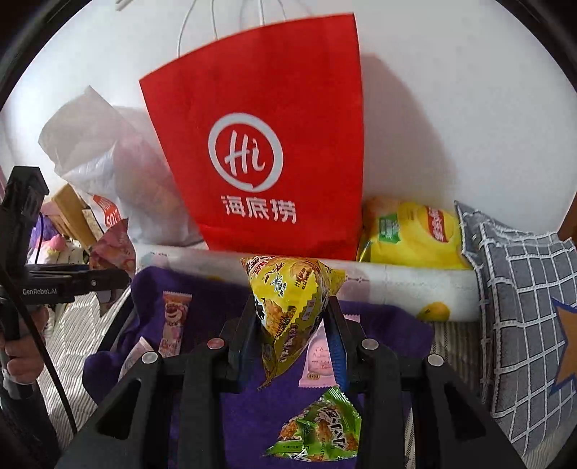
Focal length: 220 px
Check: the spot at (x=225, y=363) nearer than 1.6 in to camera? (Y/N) N
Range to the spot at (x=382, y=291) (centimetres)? 20.3 cm
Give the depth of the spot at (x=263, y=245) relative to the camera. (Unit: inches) 11.0 in
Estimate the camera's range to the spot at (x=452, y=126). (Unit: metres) 0.196 m
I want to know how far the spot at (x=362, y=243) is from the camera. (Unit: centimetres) 25.1 cm
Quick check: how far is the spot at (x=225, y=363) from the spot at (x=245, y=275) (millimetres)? 170 mm
